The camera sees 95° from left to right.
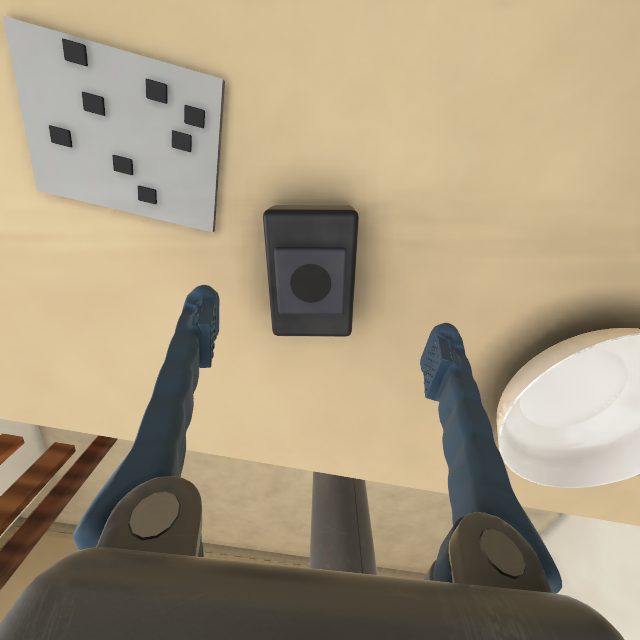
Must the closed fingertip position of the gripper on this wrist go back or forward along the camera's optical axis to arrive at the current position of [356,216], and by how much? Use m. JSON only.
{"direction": "forward", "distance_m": 0.058}

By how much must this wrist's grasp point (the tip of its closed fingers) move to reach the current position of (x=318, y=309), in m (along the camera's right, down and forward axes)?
(-0.004, -0.014, 0.087)

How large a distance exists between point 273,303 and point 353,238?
9.3cm

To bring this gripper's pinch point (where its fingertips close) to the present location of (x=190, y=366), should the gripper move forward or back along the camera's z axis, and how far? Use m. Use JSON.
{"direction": "back", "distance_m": 0.066}

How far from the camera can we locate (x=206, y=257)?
297 mm

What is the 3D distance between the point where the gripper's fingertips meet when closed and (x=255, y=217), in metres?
0.158

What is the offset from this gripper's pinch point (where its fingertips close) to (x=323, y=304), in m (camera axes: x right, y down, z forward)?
(0.000, -0.018, 0.085)

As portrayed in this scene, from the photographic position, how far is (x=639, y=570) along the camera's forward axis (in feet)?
4.572

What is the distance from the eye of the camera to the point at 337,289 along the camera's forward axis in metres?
0.255

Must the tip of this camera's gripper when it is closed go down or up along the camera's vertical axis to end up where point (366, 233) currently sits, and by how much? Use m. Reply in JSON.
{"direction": "up", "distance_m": 0.089}

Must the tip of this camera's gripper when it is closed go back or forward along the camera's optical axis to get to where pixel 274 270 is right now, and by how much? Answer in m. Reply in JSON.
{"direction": "forward", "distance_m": 0.078}

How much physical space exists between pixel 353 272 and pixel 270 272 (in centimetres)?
7.4

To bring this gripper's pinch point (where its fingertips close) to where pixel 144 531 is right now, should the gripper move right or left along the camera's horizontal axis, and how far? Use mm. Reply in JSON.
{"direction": "left", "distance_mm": 37}

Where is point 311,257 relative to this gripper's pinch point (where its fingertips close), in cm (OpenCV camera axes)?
(-1.0, -5.7, 6.6)

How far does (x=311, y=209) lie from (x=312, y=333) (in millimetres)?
114

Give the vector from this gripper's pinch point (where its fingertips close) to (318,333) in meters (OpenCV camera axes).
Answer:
(-0.004, 0.009, 0.107)

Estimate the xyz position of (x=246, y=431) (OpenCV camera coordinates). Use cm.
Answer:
(-10.5, 15.9, 41.0)

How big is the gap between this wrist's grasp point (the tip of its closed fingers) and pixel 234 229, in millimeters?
166

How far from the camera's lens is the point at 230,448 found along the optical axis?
427mm

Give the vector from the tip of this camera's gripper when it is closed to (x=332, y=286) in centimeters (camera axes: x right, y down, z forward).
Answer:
(0.8, -3.4, 7.7)
